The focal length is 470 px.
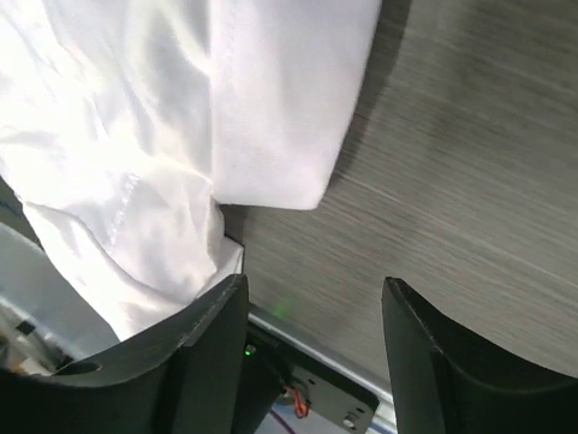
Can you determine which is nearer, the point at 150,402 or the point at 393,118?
the point at 150,402

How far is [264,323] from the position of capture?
343mm

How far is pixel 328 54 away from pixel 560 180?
0.085 meters

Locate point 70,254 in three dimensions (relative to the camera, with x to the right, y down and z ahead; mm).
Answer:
(-160, 28, 355)

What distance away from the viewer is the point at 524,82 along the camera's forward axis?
0.134 metres

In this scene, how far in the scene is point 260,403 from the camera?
1.090 ft

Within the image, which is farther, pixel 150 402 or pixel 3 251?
pixel 3 251

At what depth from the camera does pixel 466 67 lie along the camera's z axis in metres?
0.141

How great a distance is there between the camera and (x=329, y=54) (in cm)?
14.5

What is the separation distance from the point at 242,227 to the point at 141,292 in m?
0.100

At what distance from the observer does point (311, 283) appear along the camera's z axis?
10.68 inches

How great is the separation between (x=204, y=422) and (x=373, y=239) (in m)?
0.138

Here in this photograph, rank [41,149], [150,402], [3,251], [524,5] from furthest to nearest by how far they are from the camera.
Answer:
[3,251] → [41,149] → [524,5] → [150,402]

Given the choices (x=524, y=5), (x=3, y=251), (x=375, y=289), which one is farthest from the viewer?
(x=3, y=251)

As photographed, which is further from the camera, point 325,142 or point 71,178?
point 71,178

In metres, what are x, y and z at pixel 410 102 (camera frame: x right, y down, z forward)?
(0.042, -0.039, 0.160)

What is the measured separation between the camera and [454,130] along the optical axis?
0.515 ft

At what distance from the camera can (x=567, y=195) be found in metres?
0.149

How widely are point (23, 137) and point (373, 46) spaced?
26.6cm

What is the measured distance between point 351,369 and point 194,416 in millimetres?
247

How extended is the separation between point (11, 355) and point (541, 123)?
141.1 centimetres

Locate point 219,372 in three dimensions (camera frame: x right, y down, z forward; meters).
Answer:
(-0.016, 0.036, 0.109)

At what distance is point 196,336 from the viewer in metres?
0.093
